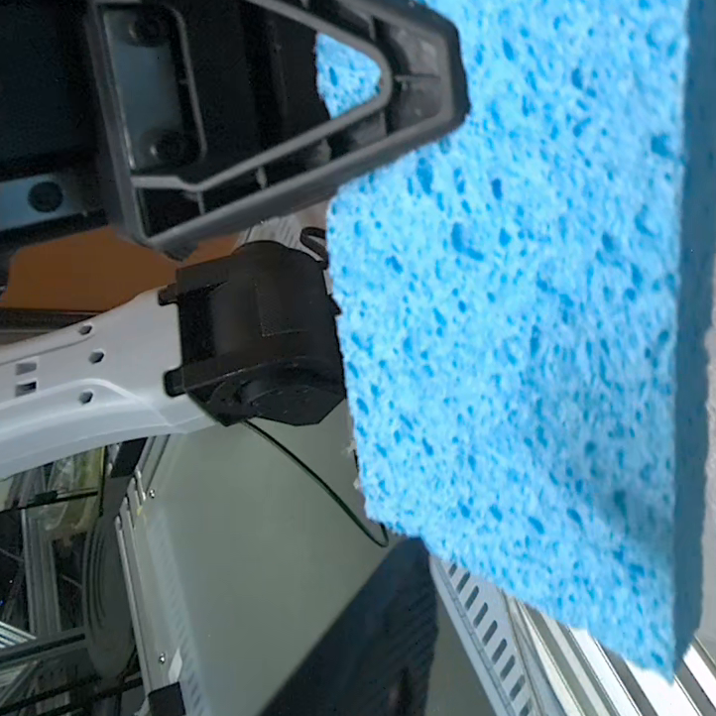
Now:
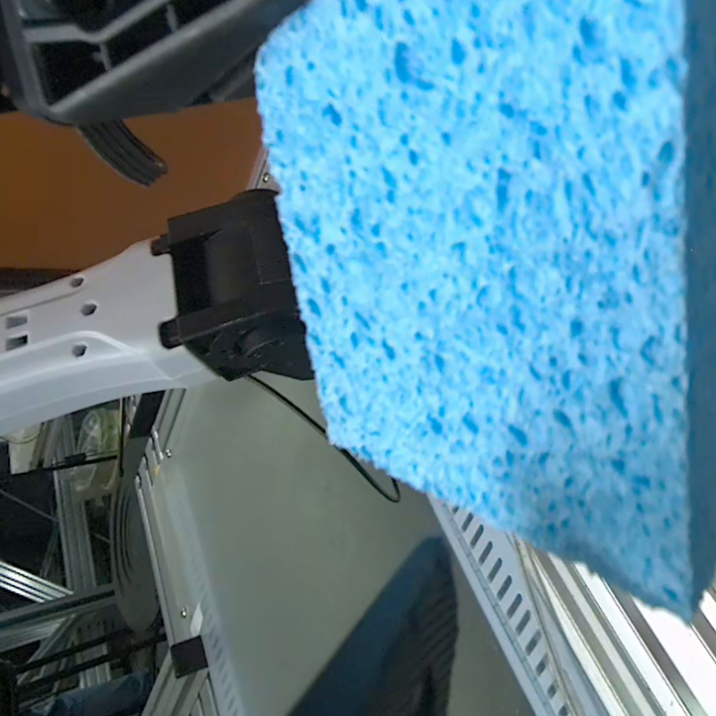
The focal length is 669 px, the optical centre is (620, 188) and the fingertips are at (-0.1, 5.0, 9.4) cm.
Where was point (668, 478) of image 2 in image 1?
[658, 569]
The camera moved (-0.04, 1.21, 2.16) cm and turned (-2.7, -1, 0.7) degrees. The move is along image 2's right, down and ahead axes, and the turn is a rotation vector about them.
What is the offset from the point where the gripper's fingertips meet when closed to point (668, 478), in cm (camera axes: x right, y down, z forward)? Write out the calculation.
Match in image 1: (658, 569)
Lens distortion: small, but non-square pixels can throw off triangulation
Depth by eye ≈ 9.2 cm
Right of the camera ≈ 0.7 cm
Down from the camera ≈ 3.8 cm
From the fingertips = (right, down, depth) − fingertips = (0.7, 3.8, 9.2) − (-0.1, 5.0, 9.4) = (0.8, -1.2, -0.2) cm
Between the fingers? maybe
